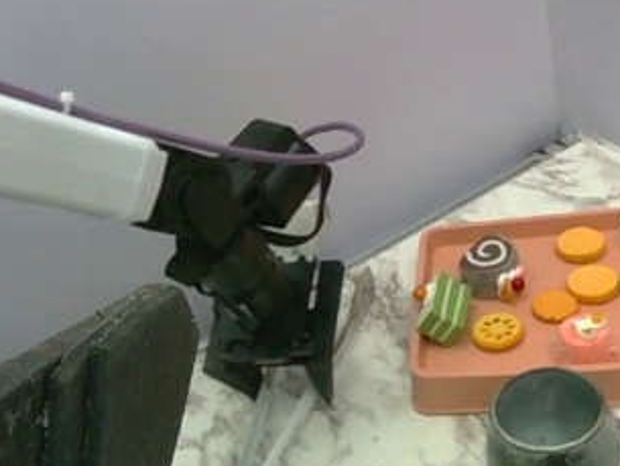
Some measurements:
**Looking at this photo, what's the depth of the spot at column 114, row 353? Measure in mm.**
122 mm

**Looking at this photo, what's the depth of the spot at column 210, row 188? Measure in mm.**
606 mm

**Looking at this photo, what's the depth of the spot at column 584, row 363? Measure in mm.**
702 mm

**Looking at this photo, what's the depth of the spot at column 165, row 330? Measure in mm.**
142 mm

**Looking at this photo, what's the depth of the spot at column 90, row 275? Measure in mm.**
874 mm

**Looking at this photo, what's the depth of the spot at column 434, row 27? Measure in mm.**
963 mm

